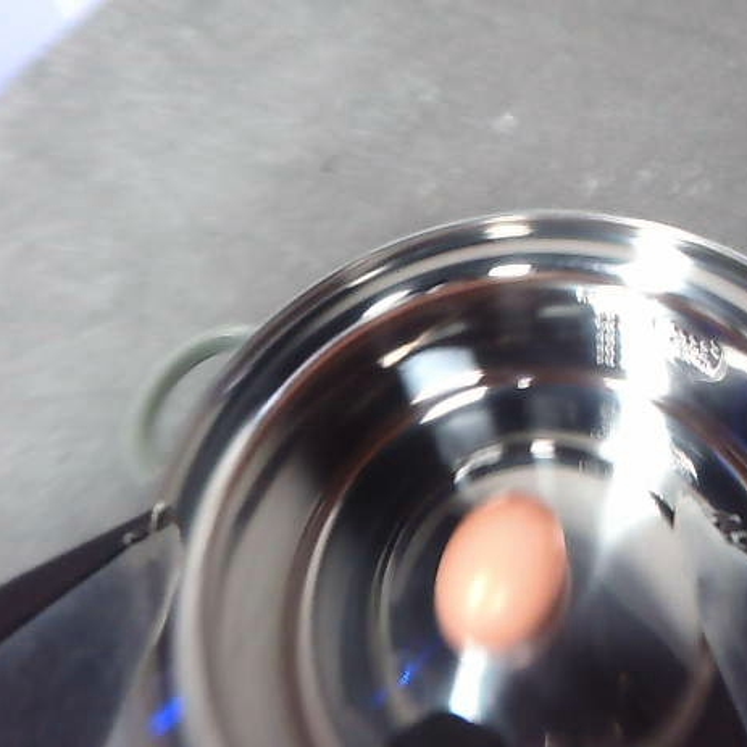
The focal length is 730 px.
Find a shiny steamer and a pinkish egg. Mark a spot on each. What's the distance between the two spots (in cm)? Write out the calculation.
Shiny steamer: at (520, 226), depth ≈ 24.6 cm
Pinkish egg: at (502, 571), depth ≈ 24.9 cm
Offset in the image plane ≈ 11.8 cm
Depth offset = 24.9 - 24.6 = 0.3 cm
Total distance = sqrt(offset in the image plane^2 + depth offset^2) = sqrt(11.8^2 + 0.3^2) = 11.8 cm
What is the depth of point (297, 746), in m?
0.239
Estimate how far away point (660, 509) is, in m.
0.285
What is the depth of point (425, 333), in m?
0.258
